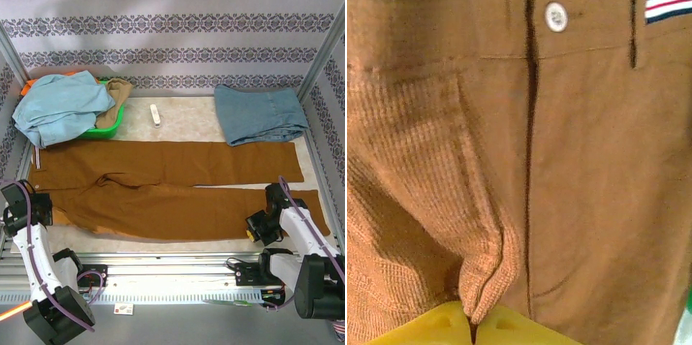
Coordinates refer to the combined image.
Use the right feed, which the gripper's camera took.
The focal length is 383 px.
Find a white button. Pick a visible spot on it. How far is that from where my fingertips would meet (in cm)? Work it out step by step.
Where the fingertips would meet: at (473, 324), depth ≈ 9.4 cm
White button: at (556, 16), depth ≈ 20.7 cm
Forward = object depth - fingertip depth = 20.7 - 9.4 = 11.3 cm
Right of the fingertips ≈ 4.6 cm
Down from the fingertips ≈ -12.7 cm
Total distance = √(forward² + right² + down²) = √(11.3² + 4.6² + (-12.7)²) = 17.6 cm
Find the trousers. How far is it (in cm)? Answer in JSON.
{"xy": [487, 280], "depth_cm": 8.4}
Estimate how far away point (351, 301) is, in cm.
12.0
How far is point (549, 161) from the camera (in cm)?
22.7
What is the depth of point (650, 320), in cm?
30.6
